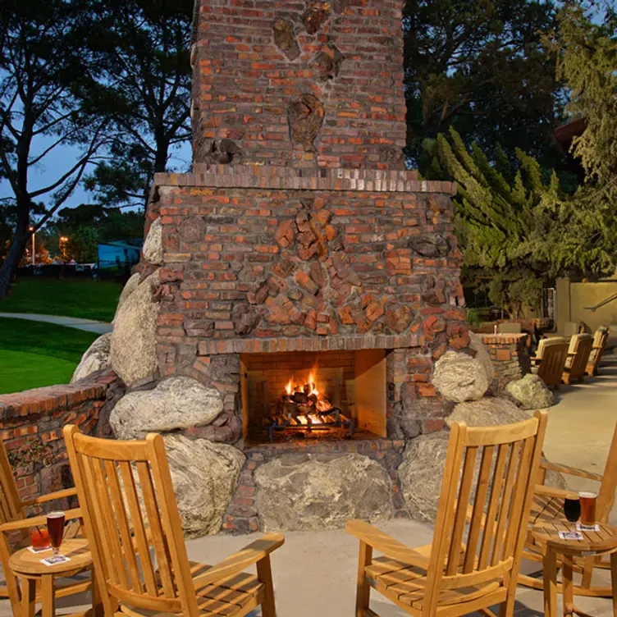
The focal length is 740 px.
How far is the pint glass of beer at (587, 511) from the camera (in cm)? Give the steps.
Edge pixels: (587, 492), (587, 529)
Real span: about 14.7 cm
Span in pixels = 529 - 492 = 37 px
Distance from the camera = focal length * real span / span in pixels = 740 * 14.7 / 37 = 294.0 cm
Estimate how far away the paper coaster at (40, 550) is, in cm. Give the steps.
Edge pixels: (26, 548), (51, 548)
Real span: about 9.7 cm
Span in pixels = 51 - 26 = 25 px
Distance from the camera = focal length * real span / span in pixels = 740 * 9.7 / 25 = 287.1 cm
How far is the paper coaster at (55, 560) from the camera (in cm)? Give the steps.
Edge pixels: (42, 563), (68, 557)
Real span: about 9.9 cm
Span in pixels = sqrt((68 - 42)^2 + (563 - 557)^2) = 27 px
Distance from the camera = focal length * real span / span in pixels = 740 * 9.9 / 27 = 271.3 cm
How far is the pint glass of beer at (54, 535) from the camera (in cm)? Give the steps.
Edge pixels: (55, 511), (55, 554)
Real span: about 16.0 cm
Span in pixels = 554 - 511 = 43 px
Distance from the camera = focal length * real span / span in pixels = 740 * 16.0 / 43 = 275.3 cm
